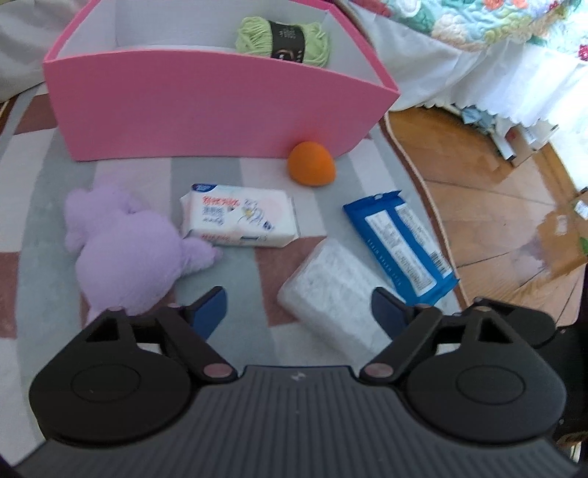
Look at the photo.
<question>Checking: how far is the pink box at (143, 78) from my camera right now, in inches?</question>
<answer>5.4 inches.</answer>
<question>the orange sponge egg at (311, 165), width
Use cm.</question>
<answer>4.4 centimeters.</answer>
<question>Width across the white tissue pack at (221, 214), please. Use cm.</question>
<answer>4.5 centimeters.</answer>
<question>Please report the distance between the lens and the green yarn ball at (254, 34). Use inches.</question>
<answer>9.9 inches.</answer>
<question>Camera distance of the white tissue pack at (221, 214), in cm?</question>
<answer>19.1 centimeters.</answer>
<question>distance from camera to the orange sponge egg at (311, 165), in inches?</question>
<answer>9.4 inches.</answer>
